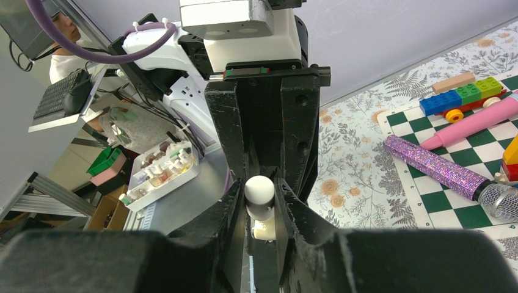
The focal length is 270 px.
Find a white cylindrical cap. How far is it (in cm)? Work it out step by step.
Pixel: (259, 189)
Opposite edges: (259, 176), (259, 204)
Size in the image = 204 - 176 = 28 px
Physical size ~ 1.4 cm
Depth = focal length * physical size / size in the image = 270 * 1.4 / 28 = 13.5 cm
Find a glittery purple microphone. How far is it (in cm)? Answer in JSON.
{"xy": [495, 195], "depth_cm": 36.9}
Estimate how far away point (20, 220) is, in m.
2.233
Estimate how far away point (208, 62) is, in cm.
27.3
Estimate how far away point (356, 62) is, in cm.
76.0
